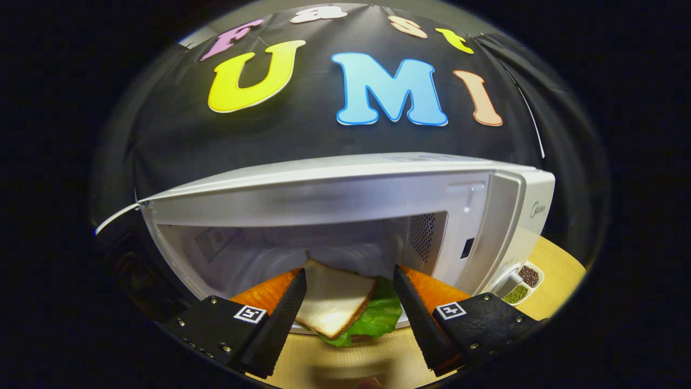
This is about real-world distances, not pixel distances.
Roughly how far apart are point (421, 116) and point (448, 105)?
0.128m

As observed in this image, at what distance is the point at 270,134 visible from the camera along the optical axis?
1.234 feet

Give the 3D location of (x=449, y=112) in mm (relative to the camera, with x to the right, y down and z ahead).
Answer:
(314, -296, 398)

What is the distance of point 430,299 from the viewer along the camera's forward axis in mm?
84

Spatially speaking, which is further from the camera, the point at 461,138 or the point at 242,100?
the point at 461,138

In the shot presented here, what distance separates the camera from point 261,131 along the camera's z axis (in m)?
0.371

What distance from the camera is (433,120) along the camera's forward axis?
1.315 ft

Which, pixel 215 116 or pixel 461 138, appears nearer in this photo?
pixel 215 116

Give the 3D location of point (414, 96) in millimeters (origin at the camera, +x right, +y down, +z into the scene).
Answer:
(192, -327, 383)

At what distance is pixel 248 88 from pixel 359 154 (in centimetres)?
38.1

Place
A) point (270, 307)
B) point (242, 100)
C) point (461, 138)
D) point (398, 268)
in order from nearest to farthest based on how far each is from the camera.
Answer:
point (270, 307) → point (398, 268) → point (242, 100) → point (461, 138)

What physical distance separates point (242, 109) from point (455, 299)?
56.6 cm

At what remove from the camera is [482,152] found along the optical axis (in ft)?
1.399

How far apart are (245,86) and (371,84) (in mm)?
351

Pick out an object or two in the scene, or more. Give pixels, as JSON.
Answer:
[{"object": "white microwave", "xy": [345, 178]}]

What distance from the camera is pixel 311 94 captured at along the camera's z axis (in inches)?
14.30

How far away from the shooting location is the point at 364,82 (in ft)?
1.197

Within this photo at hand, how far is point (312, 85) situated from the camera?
356mm
